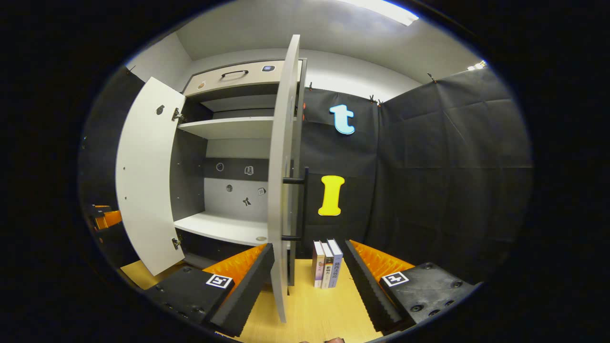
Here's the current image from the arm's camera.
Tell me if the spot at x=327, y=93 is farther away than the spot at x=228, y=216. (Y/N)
Y
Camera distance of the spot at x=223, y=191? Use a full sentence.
The distance from the camera to the spot at x=223, y=191 comes out to 0.724m.
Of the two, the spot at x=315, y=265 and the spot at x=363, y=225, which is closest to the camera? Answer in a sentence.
Between the spot at x=315, y=265 and the spot at x=363, y=225, the lens is nearest to the spot at x=315, y=265.
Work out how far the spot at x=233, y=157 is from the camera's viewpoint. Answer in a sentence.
The camera sees the spot at x=233, y=157 at a depth of 0.727m.
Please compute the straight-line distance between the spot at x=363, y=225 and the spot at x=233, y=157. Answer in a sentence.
The actual distance between the spot at x=363, y=225 and the spot at x=233, y=157 is close to 1.154m.
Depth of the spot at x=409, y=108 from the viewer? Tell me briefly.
The spot at x=409, y=108 lies at roughly 0.805m from the camera.
